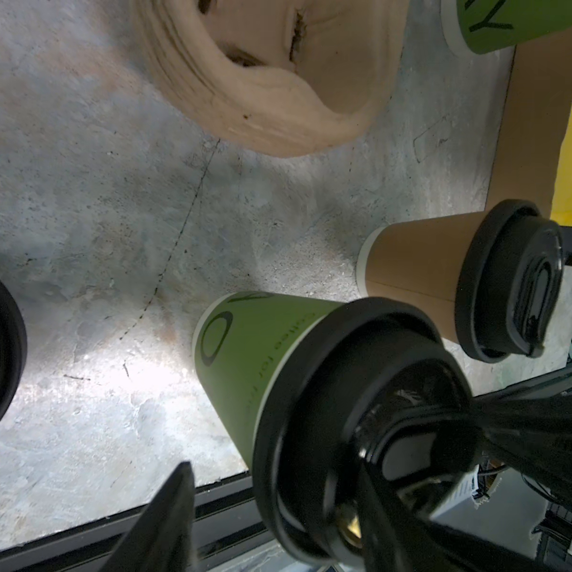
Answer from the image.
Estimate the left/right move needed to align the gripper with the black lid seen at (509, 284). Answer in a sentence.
For the fingers to line up with the black lid seen at (509, 284), the hand should shift 12 centimetres right.

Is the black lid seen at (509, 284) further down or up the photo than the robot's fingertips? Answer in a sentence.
In the photo, the black lid seen at (509, 284) appears further up.

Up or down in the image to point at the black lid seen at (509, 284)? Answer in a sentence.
To line up on the black lid seen at (509, 284), the camera view shows the gripper should go up.

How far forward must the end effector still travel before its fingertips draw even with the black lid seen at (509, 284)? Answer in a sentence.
The axial distance from the jaws to the black lid seen at (509, 284) is 8 centimetres.

